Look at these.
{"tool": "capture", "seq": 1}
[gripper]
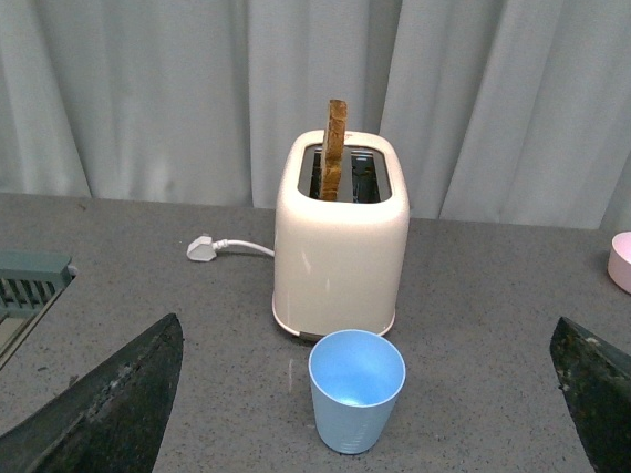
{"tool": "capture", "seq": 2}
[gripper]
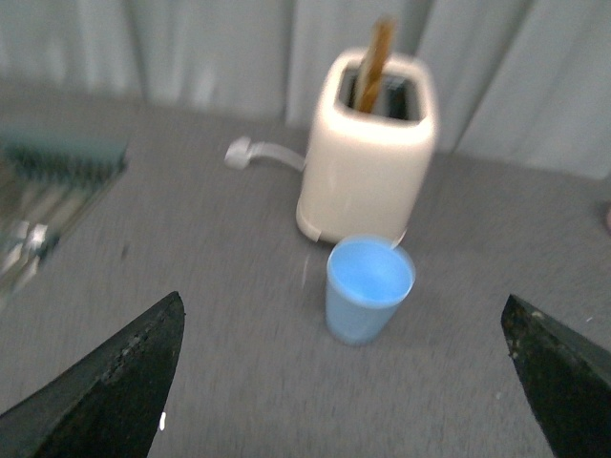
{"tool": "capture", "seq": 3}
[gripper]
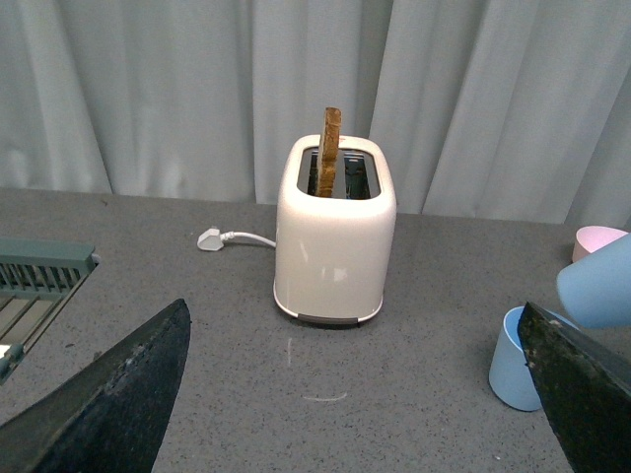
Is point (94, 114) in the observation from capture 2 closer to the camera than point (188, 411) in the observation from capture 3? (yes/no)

No.

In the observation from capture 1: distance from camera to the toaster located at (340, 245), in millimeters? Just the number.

404

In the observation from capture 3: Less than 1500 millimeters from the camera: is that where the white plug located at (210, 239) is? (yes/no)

Yes.

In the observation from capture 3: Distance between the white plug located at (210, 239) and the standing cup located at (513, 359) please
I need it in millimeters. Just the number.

426

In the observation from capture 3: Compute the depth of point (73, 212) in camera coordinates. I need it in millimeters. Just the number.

677

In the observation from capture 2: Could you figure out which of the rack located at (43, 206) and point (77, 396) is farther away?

rack located at (43, 206)

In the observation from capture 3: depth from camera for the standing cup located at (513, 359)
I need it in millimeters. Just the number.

371

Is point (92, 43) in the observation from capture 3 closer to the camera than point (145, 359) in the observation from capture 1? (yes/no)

No.

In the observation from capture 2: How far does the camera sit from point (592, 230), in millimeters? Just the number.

552

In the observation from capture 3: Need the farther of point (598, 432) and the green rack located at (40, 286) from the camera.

green rack located at (40, 286)

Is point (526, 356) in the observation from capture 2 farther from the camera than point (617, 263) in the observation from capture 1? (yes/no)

No.

